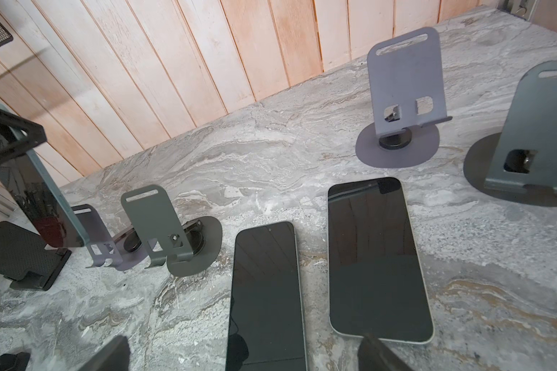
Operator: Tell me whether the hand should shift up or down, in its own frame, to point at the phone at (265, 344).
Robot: down
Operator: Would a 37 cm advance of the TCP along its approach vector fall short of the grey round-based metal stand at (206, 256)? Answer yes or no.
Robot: no
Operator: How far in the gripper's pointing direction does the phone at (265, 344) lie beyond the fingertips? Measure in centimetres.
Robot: about 7.5 cm
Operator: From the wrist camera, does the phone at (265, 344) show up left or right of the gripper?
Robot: right
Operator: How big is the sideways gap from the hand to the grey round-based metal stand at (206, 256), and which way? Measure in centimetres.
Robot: 4.3 cm left
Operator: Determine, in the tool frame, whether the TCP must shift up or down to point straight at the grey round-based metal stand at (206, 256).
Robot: down
